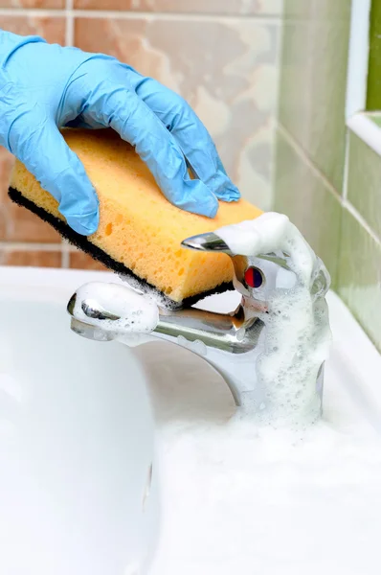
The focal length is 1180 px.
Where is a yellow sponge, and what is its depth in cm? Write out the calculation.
Pixel: (136, 219)
Edges: (17, 162), (230, 279)
Span in pixels = sqrt((230 - 17)^2 + (279 - 162)^2) = 243 px
True span ≈ 13.6 cm
Distance = focal length * true span / span in pixels = 1180 * 13.6 / 243 = 66.0 cm
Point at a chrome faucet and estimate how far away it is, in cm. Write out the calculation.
Pixel: (204, 326)
Edges: (72, 324), (324, 303)
Span in pixels = sqrt((324 - 72)^2 + (324 - 303)^2) = 253 px
True span ≈ 13.4 cm
Distance = focal length * true span / span in pixels = 1180 * 13.4 / 253 = 62.5 cm
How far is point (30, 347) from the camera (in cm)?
80.3
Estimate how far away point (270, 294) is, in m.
0.611
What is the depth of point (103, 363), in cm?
75.5
